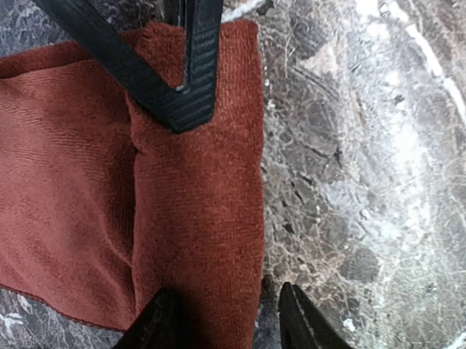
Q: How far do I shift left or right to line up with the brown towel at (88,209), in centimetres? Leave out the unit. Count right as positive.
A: -6.0
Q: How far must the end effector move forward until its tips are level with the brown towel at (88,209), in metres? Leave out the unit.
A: 0.031
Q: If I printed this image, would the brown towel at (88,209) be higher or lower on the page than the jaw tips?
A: higher
